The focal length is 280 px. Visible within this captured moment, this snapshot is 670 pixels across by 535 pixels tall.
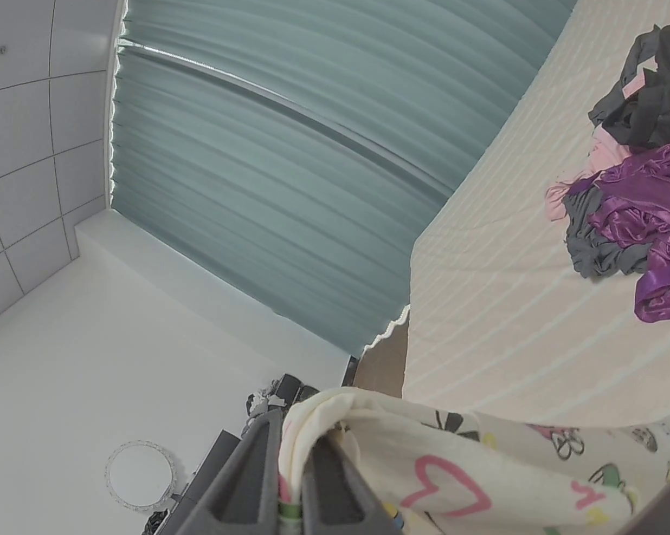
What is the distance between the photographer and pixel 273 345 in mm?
2203

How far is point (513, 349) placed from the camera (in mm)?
494

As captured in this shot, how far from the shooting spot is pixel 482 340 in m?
0.596

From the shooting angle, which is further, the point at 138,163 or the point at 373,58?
the point at 138,163

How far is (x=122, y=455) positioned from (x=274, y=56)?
276.4 cm

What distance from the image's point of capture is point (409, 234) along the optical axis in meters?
1.803

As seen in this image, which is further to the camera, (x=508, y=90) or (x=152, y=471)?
(x=152, y=471)

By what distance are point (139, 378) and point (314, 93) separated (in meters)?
2.380

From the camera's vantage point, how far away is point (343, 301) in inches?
87.73

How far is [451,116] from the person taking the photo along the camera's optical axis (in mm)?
1356

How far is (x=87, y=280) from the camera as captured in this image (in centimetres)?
202.3

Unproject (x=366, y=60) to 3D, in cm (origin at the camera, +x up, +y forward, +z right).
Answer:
(107.5, 128.4, 20.2)

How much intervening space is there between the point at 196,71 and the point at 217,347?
6.963 feet

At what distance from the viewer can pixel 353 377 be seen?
2353 millimetres

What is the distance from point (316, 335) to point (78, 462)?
214.2 cm

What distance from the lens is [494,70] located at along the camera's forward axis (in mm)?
1175

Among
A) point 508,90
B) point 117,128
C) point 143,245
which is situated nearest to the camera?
point 508,90

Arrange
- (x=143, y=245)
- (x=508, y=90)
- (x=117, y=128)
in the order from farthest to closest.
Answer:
(x=143, y=245) → (x=117, y=128) → (x=508, y=90)

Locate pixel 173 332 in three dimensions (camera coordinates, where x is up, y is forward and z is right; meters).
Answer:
(-0.581, 2.173, -1.411)

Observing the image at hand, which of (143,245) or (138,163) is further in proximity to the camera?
(143,245)

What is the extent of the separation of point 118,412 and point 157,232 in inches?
64.24

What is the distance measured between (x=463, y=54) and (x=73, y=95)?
252.6cm

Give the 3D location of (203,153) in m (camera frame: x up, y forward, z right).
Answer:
(0.827, 1.771, -0.917)
